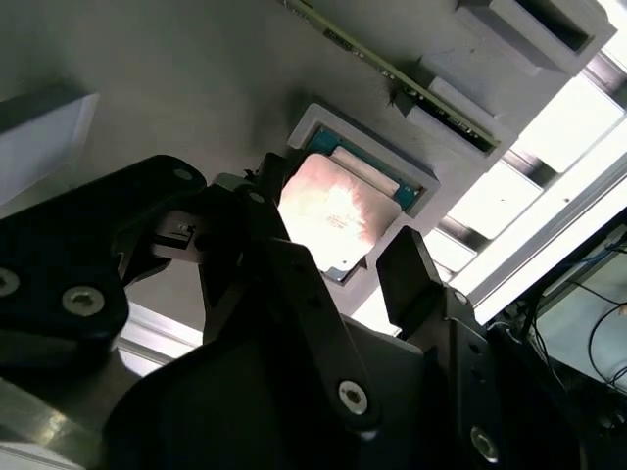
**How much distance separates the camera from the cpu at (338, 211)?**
Maybe 148mm.

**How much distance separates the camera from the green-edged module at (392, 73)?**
Maybe 116mm.

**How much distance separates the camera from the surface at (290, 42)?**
Maybe 131mm.

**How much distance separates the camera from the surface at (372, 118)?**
Maybe 144mm.

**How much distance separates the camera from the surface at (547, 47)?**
Maybe 109mm.

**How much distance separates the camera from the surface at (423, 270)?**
Maybe 127mm.

